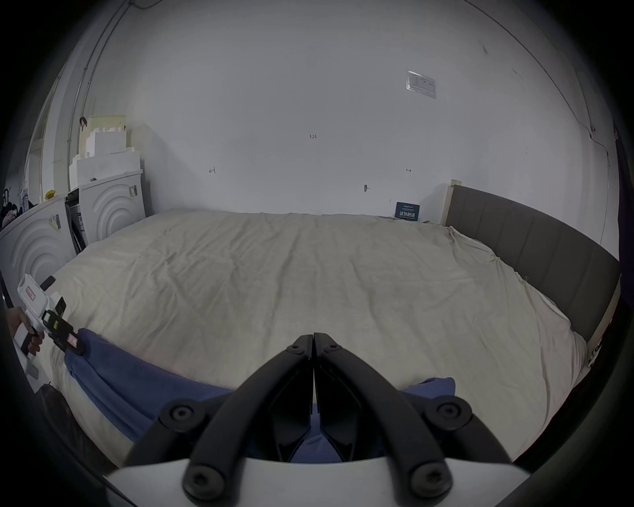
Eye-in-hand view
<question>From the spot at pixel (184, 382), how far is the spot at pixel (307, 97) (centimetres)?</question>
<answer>Estimated: 128.5 cm.</answer>
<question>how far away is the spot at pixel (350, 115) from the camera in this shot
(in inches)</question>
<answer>Around 35.1 in.</answer>
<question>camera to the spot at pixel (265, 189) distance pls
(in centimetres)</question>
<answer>The camera is 108.7 cm from the spot at pixel (265, 189).</answer>
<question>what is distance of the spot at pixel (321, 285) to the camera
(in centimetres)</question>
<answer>Approximately 44.4 cm.</answer>
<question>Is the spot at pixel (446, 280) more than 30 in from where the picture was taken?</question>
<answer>no</answer>
